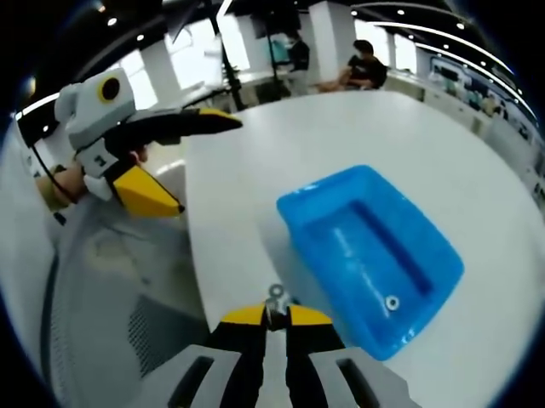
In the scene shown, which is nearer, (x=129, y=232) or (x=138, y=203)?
(x=138, y=203)

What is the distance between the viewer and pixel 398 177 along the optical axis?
24.6 cm

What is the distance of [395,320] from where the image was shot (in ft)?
0.404

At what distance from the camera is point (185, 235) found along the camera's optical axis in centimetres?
24.0

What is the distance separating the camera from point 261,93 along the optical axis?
206.0 cm

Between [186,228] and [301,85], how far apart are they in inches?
87.67

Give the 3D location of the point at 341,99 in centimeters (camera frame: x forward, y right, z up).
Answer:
(55.4, 25.3, 45.5)

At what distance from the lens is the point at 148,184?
0.278ft

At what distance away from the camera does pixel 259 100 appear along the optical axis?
214.3 centimetres

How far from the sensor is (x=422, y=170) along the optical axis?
0.818 ft

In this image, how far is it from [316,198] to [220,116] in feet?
0.440

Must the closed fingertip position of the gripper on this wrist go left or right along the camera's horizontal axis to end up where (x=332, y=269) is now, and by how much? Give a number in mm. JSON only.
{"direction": "right", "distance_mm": 55}

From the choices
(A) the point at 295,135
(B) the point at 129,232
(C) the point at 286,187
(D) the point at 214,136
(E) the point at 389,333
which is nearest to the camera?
(E) the point at 389,333

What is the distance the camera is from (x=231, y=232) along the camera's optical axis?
22.9cm

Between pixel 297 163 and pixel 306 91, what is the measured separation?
211.9 cm

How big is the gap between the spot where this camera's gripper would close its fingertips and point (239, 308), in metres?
0.063

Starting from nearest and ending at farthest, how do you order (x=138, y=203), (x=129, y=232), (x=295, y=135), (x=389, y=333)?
(x=138, y=203), (x=389, y=333), (x=129, y=232), (x=295, y=135)

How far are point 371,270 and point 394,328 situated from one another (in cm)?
6.8

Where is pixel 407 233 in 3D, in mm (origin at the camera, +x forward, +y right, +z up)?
(157, 143, -17)

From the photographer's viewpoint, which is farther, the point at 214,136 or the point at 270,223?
the point at 214,136

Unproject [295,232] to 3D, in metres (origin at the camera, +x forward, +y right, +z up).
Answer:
(0.163, 0.018, -0.013)

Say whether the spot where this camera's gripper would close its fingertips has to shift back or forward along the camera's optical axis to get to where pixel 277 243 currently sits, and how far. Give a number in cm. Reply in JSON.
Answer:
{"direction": "forward", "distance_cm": 8.2}

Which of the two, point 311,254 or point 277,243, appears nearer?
point 311,254

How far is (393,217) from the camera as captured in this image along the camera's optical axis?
6.74 inches

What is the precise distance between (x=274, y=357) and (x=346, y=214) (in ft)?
0.590

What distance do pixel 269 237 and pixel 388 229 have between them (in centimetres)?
14.4

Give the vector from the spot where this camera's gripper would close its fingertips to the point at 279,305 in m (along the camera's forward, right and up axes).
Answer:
(0.036, 0.000, -0.024)
